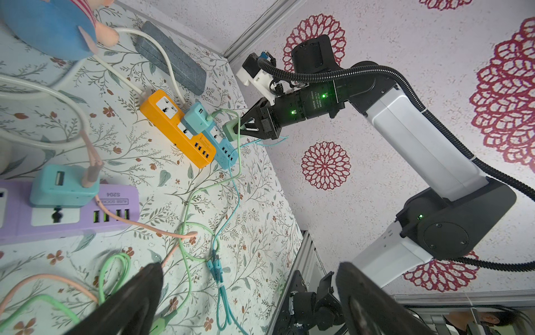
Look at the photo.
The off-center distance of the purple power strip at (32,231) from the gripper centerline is 20.1 cm left.
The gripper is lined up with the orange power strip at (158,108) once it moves 16.7 cm left and 2.3 cm up.
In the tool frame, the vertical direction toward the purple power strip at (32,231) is down.
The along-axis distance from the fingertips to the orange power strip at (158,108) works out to 27.4 cm.
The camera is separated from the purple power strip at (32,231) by 16.8 cm.
